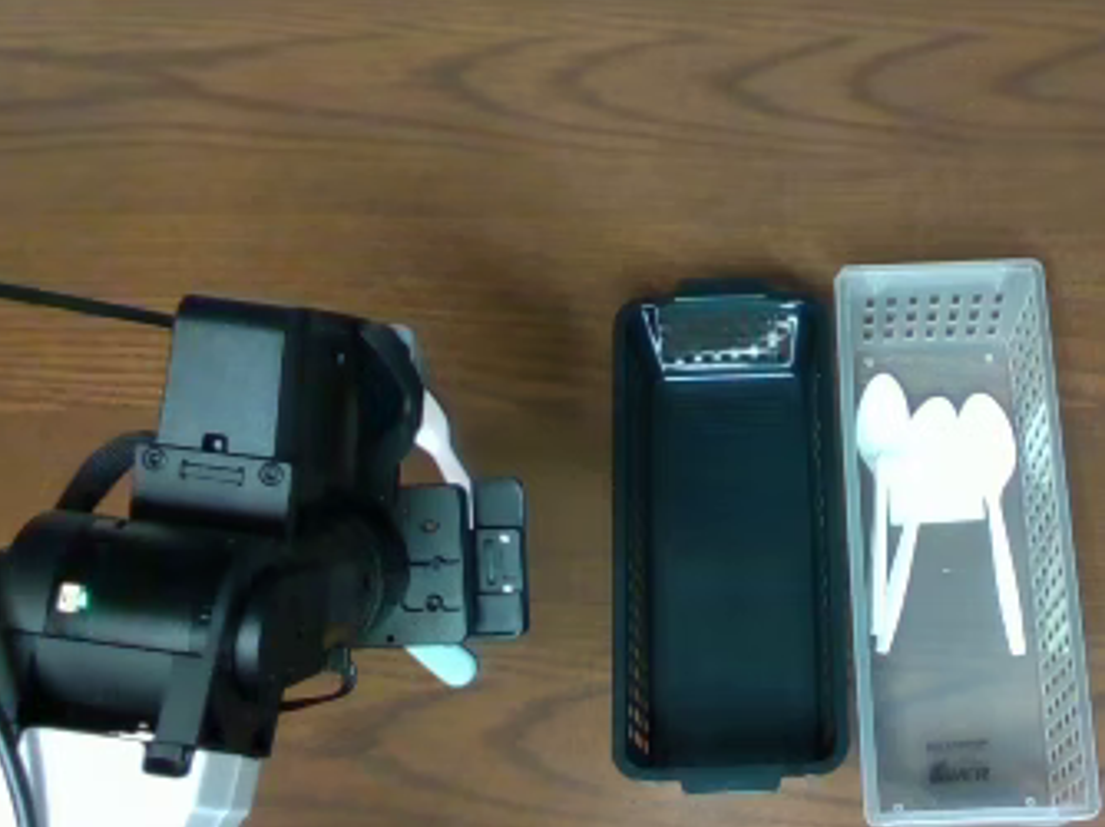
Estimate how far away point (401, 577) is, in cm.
58.6
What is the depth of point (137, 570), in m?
0.421
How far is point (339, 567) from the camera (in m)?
0.520
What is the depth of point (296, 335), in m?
0.481
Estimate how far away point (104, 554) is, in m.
0.424
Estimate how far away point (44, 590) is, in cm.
41.9
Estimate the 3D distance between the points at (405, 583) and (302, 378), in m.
0.125
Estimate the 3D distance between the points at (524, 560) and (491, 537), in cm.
1.6
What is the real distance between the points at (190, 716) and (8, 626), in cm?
5.9
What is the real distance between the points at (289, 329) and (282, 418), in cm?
2.8
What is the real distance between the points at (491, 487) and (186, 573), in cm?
20.7
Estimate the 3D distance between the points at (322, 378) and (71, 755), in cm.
14.6
